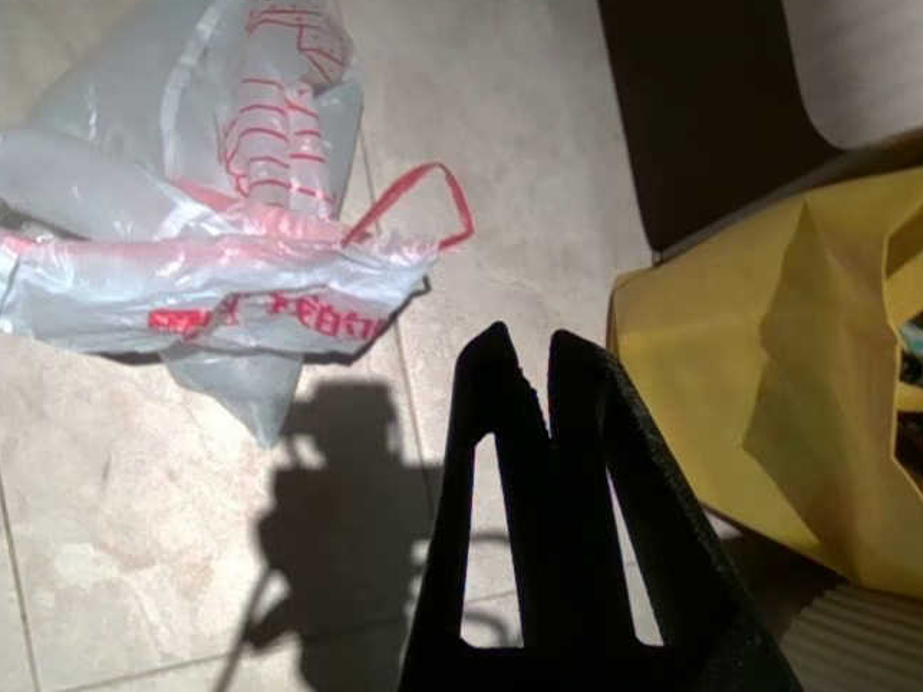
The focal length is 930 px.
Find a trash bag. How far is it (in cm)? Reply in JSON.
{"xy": [119, 230], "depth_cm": 49.0}
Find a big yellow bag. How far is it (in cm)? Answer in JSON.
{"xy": [751, 330], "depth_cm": 57.8}
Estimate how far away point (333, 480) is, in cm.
71.4
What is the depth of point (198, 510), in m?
0.694
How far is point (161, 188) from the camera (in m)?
0.507
